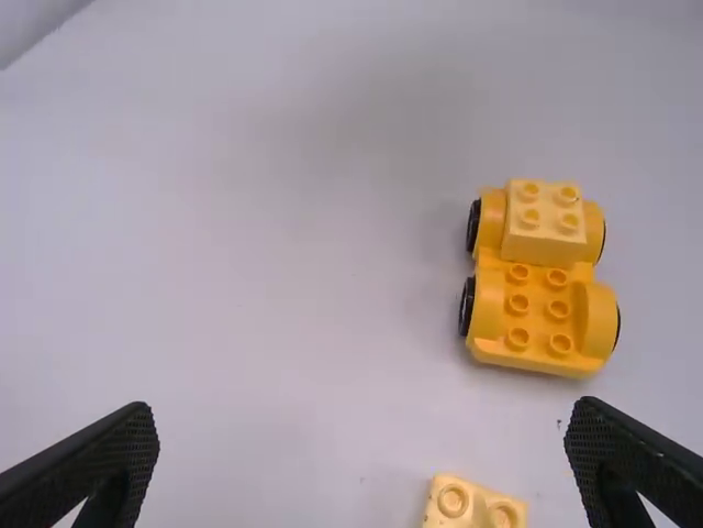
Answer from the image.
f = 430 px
1. In which direction and by how much should the end effector translate sideways to align with the pale yellow block at column 544, row 226? Roughly is fine. Tell me briefly.
Roughly 78 mm to the right for the pale yellow block at column 544, row 226.
2. In 3D, how far are the fingertips from the loose block at column 472, row 507? Roughly is fine. Tell me briefly.
73 mm away.
3. How far does the hand need to go straight ahead to be even with the pale yellow block at column 544, row 226? Roughly is fine. Tell me briefly.
Roughly 102 mm.
